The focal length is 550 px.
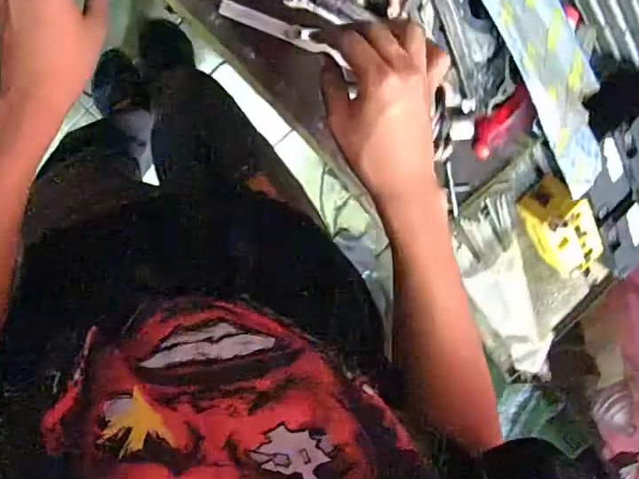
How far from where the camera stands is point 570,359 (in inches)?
57.43

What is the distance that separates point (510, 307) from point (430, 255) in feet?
1.204

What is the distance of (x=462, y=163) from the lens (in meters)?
0.645

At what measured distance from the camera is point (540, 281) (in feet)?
2.617

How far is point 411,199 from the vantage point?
1.294 feet

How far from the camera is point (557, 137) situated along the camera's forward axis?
0.566 meters

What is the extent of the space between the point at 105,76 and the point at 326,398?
1.090 m

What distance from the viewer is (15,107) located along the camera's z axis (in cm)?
32.2

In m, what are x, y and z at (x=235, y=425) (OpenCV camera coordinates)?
(-0.045, 0.105, 0.293)

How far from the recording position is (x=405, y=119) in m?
0.379

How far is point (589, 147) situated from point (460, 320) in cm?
33.5

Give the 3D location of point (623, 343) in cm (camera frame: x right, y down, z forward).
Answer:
(99.9, 33.3, 154.6)

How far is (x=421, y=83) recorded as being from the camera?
384mm

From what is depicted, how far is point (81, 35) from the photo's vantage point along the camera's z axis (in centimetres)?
33.2

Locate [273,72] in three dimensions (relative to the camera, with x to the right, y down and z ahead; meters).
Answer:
(-0.042, -0.162, 0.512)
